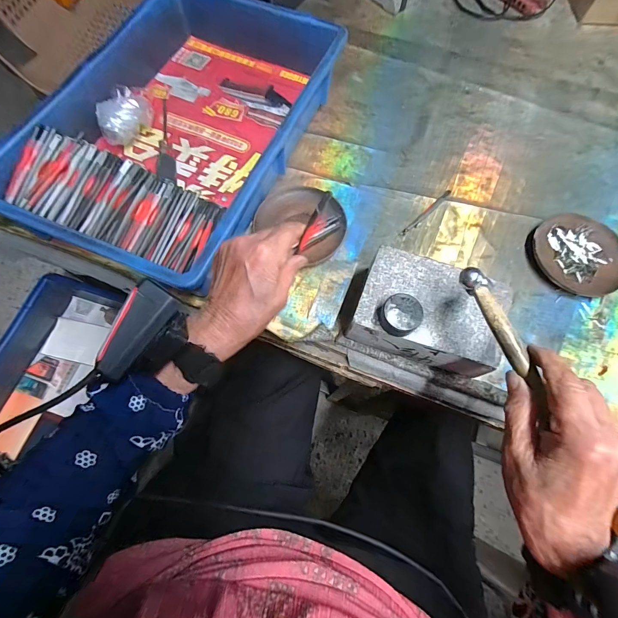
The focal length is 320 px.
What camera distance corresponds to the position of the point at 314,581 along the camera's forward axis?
0.26 metres

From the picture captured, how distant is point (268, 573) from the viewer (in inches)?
10.18

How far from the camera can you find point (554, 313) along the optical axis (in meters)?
0.39

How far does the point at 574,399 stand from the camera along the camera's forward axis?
19.9cm

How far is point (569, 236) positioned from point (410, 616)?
18.51 inches

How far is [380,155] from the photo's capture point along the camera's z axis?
472 millimetres

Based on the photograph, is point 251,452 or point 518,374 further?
point 251,452

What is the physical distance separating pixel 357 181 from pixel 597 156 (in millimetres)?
374

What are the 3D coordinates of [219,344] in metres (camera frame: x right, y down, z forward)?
(-0.069, 0.028, 0.254)

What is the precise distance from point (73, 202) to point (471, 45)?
0.67 metres

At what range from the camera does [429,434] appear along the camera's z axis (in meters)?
0.46

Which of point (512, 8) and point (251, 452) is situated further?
point (512, 8)

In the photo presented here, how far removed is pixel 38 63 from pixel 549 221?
1.06m

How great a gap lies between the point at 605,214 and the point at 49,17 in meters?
1.15

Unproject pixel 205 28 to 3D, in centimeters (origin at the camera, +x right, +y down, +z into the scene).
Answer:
(-16.6, -45.2, 53.2)

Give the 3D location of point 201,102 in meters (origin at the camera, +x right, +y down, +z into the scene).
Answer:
(-0.160, -0.308, 0.492)

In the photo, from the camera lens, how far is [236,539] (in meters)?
0.30

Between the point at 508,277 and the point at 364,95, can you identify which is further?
the point at 364,95

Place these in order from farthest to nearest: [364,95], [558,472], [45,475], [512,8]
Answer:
[512,8] → [364,95] → [45,475] → [558,472]

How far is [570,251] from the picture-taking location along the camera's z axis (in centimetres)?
41.4

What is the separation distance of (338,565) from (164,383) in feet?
0.76

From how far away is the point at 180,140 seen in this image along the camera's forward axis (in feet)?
1.53

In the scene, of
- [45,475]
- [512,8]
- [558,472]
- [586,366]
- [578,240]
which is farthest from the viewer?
[512,8]
